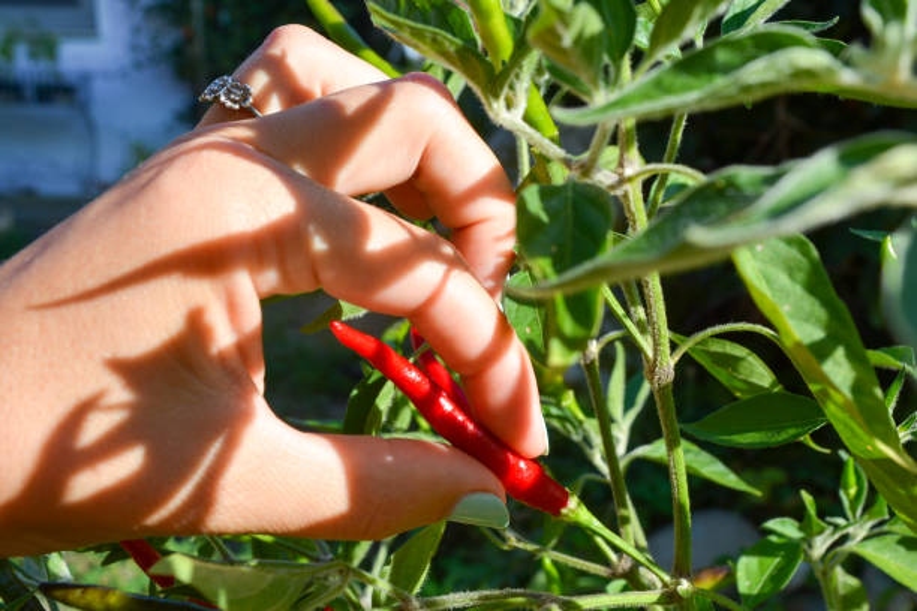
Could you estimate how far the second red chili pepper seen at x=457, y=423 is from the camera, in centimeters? Maybe 30.8 cm.
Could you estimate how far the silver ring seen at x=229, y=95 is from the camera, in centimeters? Maybe 34.8 cm.
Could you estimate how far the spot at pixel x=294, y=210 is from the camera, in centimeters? Maybe 27.3 cm.
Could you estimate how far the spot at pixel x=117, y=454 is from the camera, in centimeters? Maybe 27.3 cm.
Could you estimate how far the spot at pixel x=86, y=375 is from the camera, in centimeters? Maybe 26.9 cm.
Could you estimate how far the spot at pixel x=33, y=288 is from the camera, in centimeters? Maybe 28.0 cm.
